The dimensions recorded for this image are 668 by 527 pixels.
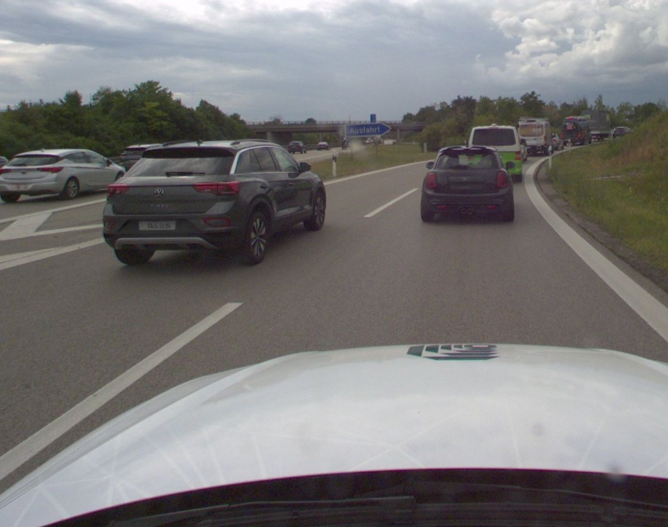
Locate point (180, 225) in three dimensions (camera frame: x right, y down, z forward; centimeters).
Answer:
(-148, -41, 601)

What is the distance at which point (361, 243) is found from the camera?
8.33 m

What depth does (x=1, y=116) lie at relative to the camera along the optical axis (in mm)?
70174

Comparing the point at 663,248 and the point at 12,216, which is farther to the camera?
the point at 12,216

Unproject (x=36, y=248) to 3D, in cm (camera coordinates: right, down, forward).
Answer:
(-431, -34, 944)

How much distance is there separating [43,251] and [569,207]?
32.0ft

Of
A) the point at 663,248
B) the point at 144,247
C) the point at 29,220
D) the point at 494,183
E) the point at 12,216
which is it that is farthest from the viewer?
the point at 12,216

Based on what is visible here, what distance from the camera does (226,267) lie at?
21.4 feet

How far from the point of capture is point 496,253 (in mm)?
7208

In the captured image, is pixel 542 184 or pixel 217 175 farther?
pixel 542 184

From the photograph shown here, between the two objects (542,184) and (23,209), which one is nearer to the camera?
(23,209)

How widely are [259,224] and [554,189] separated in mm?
11121

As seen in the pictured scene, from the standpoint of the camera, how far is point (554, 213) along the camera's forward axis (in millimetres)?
10379

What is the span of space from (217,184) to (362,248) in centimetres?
238

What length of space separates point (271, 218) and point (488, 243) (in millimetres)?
3043

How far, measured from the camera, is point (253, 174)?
7333 mm

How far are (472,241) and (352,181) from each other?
12.2 metres

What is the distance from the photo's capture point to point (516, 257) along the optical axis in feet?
22.3

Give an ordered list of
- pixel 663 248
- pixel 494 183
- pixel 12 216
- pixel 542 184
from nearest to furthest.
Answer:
pixel 663 248 < pixel 494 183 < pixel 12 216 < pixel 542 184

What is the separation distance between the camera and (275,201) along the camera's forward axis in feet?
26.2

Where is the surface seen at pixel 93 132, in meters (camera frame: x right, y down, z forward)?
(-28.43, -16.15, 72.04)

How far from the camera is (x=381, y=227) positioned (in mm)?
9585

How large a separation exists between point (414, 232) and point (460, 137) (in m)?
66.6
